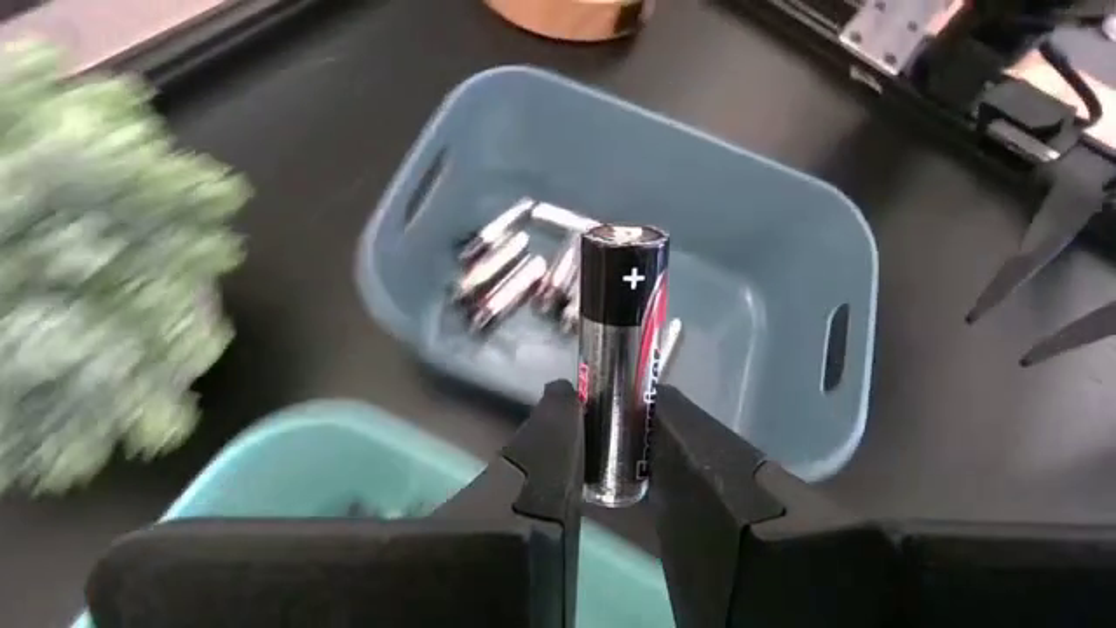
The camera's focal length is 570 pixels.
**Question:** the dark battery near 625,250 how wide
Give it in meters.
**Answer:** 0.013 m

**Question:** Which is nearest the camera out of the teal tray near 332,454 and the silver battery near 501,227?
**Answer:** the teal tray

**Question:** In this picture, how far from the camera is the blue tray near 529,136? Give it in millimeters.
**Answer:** 297 mm

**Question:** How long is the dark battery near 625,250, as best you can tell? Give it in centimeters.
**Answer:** 4.8 cm

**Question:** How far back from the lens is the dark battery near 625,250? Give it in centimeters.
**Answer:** 8.5 cm

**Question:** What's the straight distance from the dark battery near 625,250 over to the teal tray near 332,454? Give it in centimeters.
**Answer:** 15.7 cm

